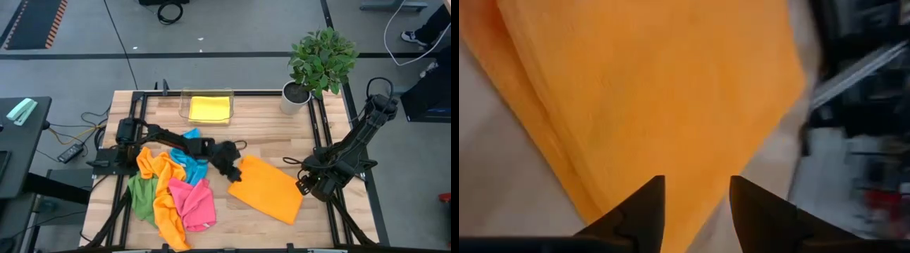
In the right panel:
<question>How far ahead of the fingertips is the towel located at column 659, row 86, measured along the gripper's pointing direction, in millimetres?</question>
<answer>68</answer>
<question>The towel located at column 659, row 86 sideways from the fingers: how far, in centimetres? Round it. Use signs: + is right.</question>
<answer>-2</answer>
